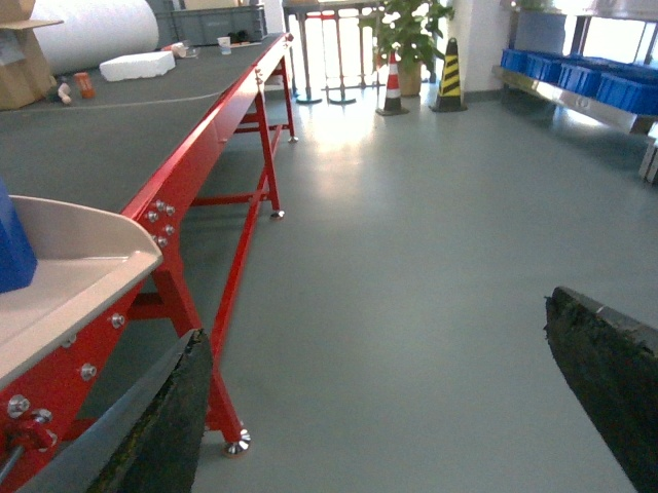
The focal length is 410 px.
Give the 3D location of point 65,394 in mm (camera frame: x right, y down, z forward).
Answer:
(-319, 165, 477)

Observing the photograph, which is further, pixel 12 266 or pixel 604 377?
pixel 12 266

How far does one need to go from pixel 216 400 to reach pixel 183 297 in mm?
359

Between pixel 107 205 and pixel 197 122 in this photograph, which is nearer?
pixel 107 205

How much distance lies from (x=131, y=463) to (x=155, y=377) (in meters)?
0.017

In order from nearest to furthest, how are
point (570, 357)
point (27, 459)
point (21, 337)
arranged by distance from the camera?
point (570, 357) → point (21, 337) → point (27, 459)

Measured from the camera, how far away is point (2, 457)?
15.37 inches

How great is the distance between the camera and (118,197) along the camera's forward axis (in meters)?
0.761

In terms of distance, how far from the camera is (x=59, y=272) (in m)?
0.305

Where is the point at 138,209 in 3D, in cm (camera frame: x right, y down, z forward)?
(-34.9, -8.0, 71.7)

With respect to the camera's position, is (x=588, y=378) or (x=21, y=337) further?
(x=21, y=337)

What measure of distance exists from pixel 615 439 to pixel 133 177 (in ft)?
2.973

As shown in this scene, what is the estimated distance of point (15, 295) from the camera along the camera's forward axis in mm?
284

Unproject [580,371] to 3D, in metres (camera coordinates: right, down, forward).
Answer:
(0.053, 0.026, 0.090)

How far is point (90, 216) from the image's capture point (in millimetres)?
309

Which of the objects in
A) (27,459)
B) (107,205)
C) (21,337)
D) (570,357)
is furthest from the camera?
(107,205)

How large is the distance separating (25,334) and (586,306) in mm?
274

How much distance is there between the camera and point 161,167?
856 millimetres

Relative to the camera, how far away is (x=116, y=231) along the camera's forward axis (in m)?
0.313

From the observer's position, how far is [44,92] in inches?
59.73

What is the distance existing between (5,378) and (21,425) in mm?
262

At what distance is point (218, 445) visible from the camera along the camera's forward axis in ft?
3.937

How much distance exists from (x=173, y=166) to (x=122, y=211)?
0.189 metres
